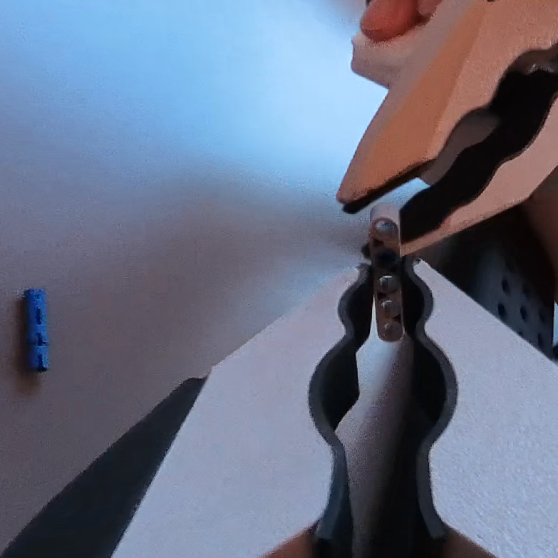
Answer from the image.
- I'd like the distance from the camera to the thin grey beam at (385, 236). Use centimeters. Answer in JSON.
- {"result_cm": 13.8}
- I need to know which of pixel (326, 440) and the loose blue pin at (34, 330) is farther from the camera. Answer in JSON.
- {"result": "loose blue pin at (34, 330)"}
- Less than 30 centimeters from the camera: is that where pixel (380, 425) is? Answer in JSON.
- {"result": true}
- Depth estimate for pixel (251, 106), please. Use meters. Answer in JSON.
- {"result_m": 0.282}
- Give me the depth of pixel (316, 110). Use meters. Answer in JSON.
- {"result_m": 0.315}
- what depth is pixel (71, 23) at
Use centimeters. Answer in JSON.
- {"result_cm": 23.6}
